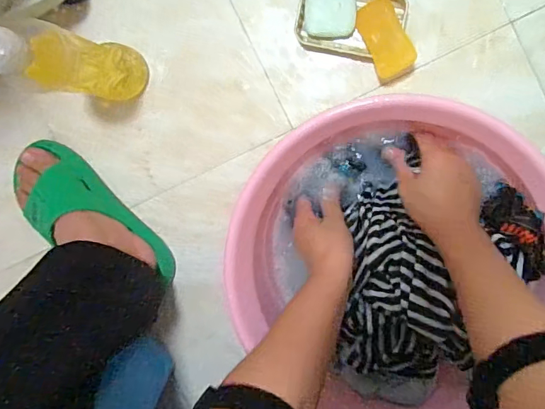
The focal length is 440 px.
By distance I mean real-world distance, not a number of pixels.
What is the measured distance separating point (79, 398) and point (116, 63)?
36.5 centimetres

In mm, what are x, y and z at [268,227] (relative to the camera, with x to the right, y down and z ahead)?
(-3, 24, 522)

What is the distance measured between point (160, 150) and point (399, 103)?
32.5cm

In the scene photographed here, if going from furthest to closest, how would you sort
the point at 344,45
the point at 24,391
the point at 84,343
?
the point at 344,45 > the point at 84,343 > the point at 24,391

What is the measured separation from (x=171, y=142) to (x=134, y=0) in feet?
0.621

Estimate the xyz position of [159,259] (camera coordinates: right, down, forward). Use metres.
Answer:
(-0.147, 0.069, 0.628)

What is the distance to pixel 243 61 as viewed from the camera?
0.558 m

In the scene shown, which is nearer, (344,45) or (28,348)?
(28,348)

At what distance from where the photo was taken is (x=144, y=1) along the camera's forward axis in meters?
0.567

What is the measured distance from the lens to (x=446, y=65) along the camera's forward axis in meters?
0.510

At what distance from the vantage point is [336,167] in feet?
1.675

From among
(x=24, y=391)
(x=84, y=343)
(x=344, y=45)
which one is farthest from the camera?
(x=344, y=45)

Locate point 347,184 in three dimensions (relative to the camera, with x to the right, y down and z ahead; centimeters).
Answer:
(8.9, -2.6, 51.3)

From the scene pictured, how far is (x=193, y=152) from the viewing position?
599mm

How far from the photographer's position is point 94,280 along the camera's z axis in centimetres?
52.3

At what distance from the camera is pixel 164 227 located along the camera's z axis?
24.65 inches

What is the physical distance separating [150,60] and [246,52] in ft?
0.420

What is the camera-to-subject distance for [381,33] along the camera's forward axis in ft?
1.602

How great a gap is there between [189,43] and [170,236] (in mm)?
258

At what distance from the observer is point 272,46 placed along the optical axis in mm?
547

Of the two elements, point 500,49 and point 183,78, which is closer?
point 500,49

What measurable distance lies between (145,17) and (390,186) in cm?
38.1

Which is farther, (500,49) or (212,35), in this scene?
(212,35)
